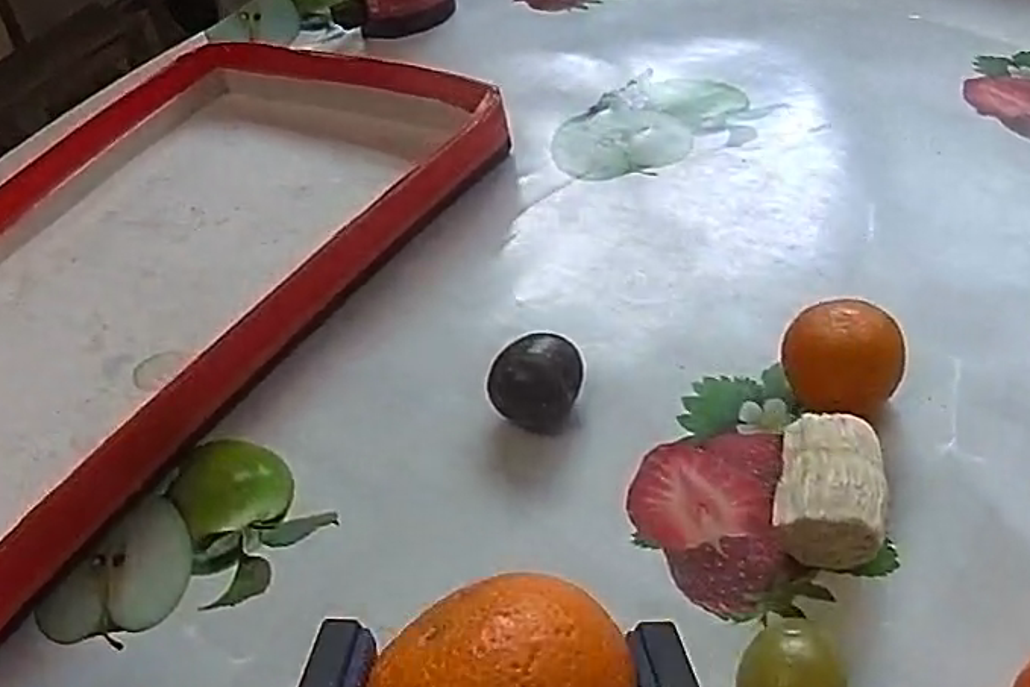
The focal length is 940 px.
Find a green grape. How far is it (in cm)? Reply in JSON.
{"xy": [791, 677], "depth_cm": 18.5}
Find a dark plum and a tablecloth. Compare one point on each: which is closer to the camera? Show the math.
Dark plum: pixel (533, 381), depth ~ 26.3 cm
Tablecloth: pixel (924, 153), depth ~ 33.3 cm
Compare the depths: 26.3 < 33.3
Answer: dark plum
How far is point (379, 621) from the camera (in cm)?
23.9
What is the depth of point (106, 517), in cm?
26.9
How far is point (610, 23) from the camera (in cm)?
45.6
